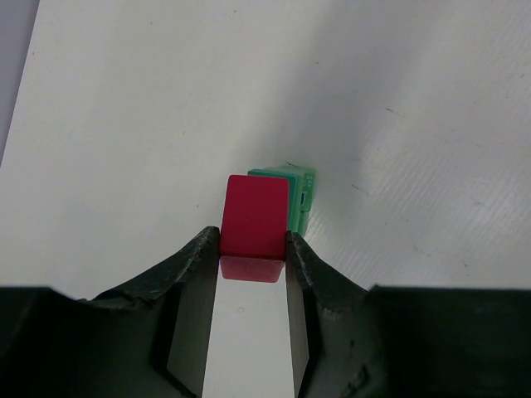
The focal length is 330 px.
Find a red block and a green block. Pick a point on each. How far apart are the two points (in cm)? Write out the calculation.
Red block: at (255, 215), depth ≈ 14.9 cm
Green block: at (301, 177), depth ≈ 21.9 cm
Gap in the image plane ≈ 3.6 cm
Depth gap = 21.9 − 14.9 = 7.0 cm
Straight-line distance = √(gap in the image plane² + depth gap²) = √(3.6² + 7.0²) = 7.9 cm
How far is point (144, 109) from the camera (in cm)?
28.4
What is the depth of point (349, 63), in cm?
24.4
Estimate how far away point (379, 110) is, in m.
0.247
